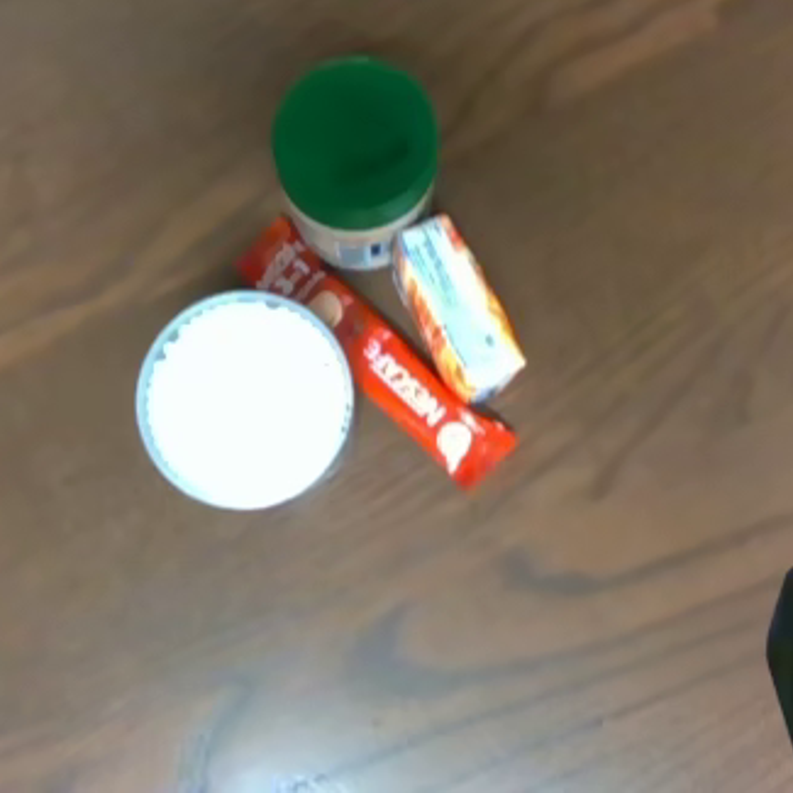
You point straight at the jar at (355, 132) after moving 0.4 cm left and 2.0 cm up.
With the gripper as reference, the orange packet at (462, 437) sits to the right.
Projected onto the approach axis, the distance from the fingertips to the orange packet at (462, 437) comes to 23.3 cm.
